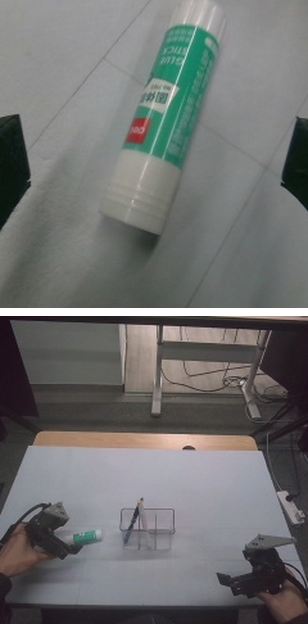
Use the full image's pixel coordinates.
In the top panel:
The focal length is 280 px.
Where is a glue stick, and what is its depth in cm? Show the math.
Pixel: (167, 122)
Endpoints: (140, 102), (197, 122)
Size in the image = sqrt((197 - 140)^2 + (122 - 102)^2) = 60 px
True size ≈ 2.4 cm
Distance = focal length * true size / size in the image = 280 * 2.4 / 60 = 11.2 cm
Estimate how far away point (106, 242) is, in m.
0.117
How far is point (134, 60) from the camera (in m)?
0.134
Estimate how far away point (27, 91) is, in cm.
12.8
